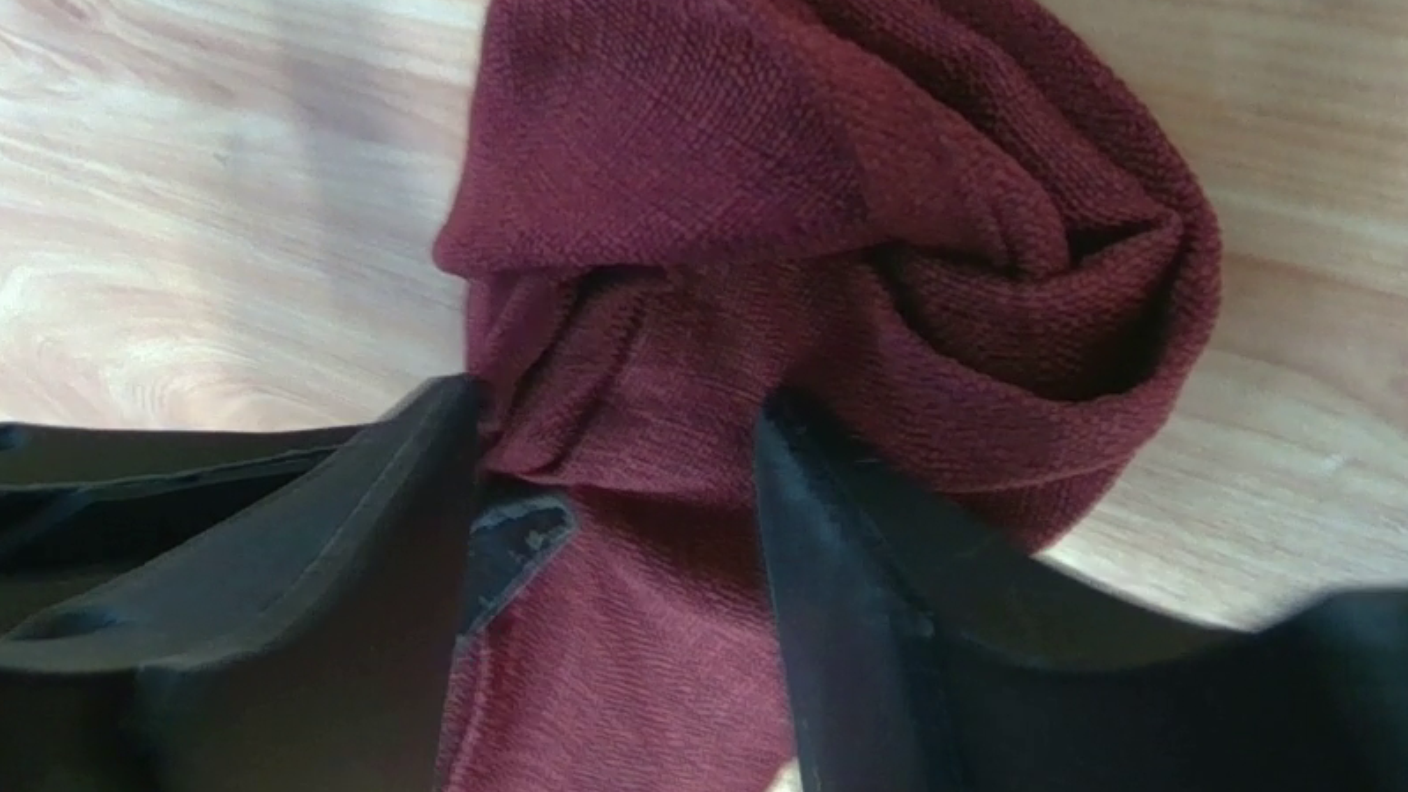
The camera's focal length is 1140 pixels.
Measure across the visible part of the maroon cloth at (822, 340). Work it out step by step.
Physical size ~ 9.0 cm
Opposite edges: (469, 337), (1203, 345)
Apparent size = sqrt((1203 - 469)**2 + (345 - 337)**2) = 734 px
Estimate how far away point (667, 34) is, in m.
0.12
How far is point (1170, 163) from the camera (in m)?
0.11
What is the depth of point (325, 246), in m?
0.20
